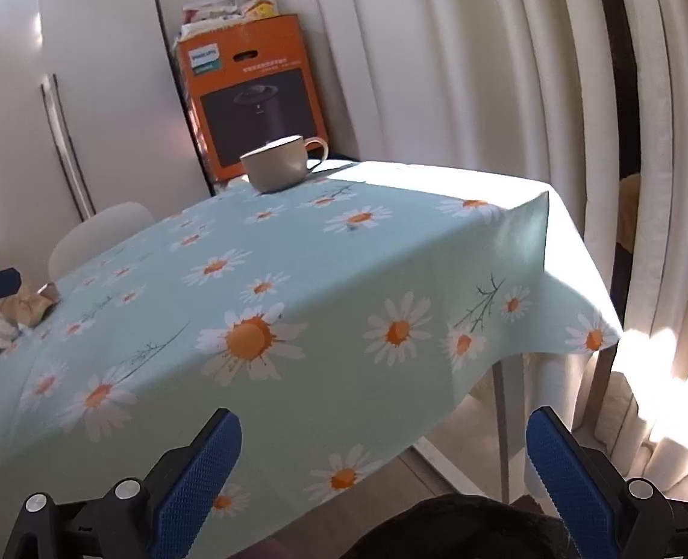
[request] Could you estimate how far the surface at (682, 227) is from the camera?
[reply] The surface at (682, 227) sits about 37 centimetres away.
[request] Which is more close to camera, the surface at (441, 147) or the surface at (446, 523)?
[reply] Looks like the surface at (446, 523).
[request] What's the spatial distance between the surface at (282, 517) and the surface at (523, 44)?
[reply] Close to 74 centimetres.
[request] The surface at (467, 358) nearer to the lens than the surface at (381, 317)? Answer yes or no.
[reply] no
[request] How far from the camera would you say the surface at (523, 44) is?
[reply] Close to 49 centimetres.
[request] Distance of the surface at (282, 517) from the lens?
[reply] Somewhere near 25 centimetres.
